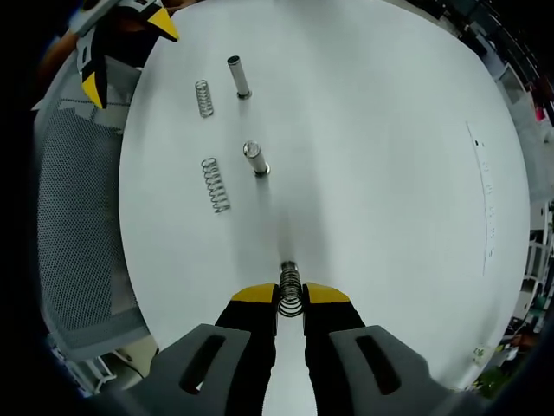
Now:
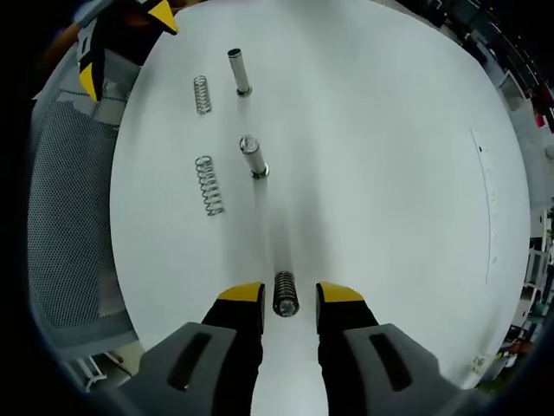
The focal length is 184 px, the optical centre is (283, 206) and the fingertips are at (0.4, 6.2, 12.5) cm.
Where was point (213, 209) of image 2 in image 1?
[220, 206]
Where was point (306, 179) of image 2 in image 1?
[306, 177]
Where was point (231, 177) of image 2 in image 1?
[235, 176]
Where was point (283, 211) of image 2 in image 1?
[285, 208]
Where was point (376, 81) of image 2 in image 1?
[372, 80]
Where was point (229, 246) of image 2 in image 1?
[236, 242]
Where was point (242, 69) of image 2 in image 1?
[242, 75]
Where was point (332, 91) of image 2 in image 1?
[329, 92]
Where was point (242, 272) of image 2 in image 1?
[250, 267]
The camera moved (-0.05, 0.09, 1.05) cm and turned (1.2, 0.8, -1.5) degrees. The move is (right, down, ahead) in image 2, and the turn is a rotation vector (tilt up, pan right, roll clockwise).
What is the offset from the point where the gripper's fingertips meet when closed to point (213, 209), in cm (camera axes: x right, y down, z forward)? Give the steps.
Match in image 1: (220, 206)
Lens distortion: small
With the camera's turn undone = (220, 206) rotated by (-1.2, -0.8, 1.5) degrees = (217, 208)
Disparity in x = 217 - 213 = 4 px, too small to triangulate
Estimated depth ≈ 15.2 cm
Right of the camera ≈ -6.1 cm
Down from the camera ≈ 0.2 cm
Offset = (right, down, depth) - fingertips = (-6.1, 0.2, 15.2) - (0.4, 6.2, 12.5) = (-6.5, -6.0, 2.7) cm
Between the fingers? no
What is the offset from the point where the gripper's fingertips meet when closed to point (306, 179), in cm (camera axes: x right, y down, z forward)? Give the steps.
Match in image 1: (306, 177)
Lens distortion: small
With the camera's turn undone = (306, 177) rotated by (-1.2, -0.8, 1.5) degrees = (304, 182)
Disparity in y = 182 - 179 = 3 px, too small to triangulate
Estimated depth ≈ 15.7 cm
Right of the camera = (x - centre x) * depth / focal length = (306 - 283) * 15.7 / 184 = 2.0 cm
Down from the camera = (y - centre y) * depth / focal length = (179 - 206) * 15.7 / 184 = -2.3 cm
Offset = (right, down, depth) - fingertips = (2.0, -2.3, 15.7) - (0.4, 6.2, 12.5) = (1.6, -8.5, 3.2) cm
Between the fingers? no
